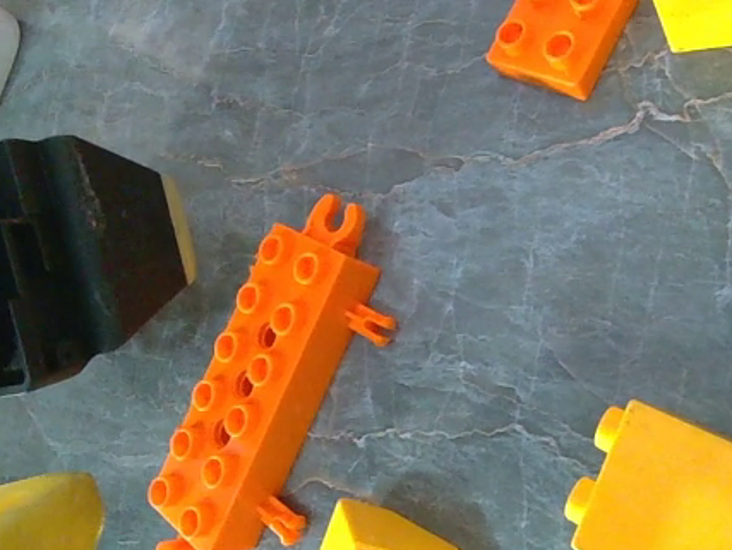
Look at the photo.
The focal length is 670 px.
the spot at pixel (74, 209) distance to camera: 0.187 m
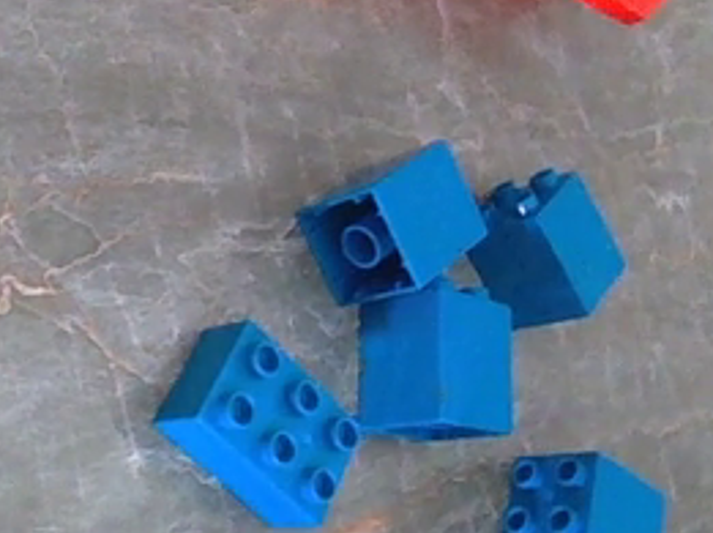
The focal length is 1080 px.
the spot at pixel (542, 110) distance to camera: 0.422 m
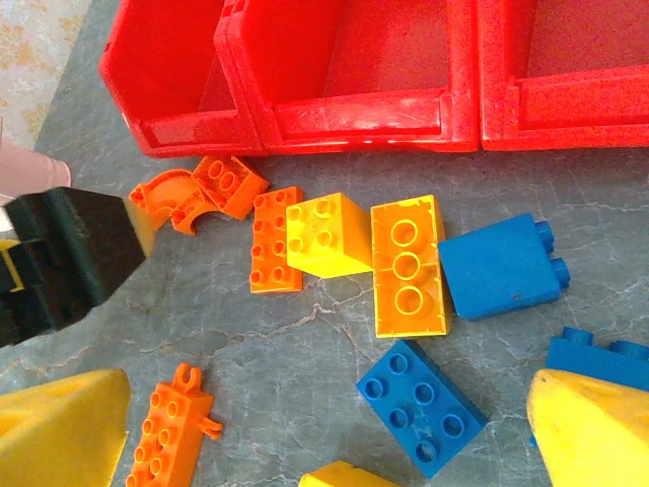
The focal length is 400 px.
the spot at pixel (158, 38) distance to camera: 0.281 m
